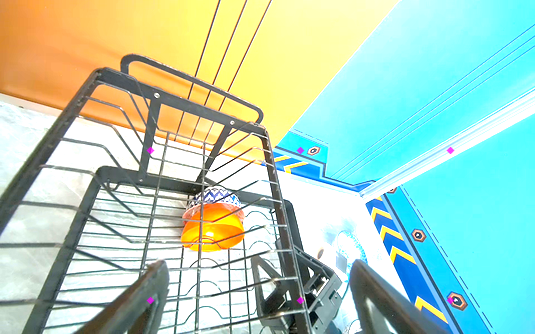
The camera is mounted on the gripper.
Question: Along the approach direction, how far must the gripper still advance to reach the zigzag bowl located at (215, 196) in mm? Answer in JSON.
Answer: {"answer_mm": 214}

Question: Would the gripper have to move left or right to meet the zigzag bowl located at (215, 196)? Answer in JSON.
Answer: {"answer": "left"}

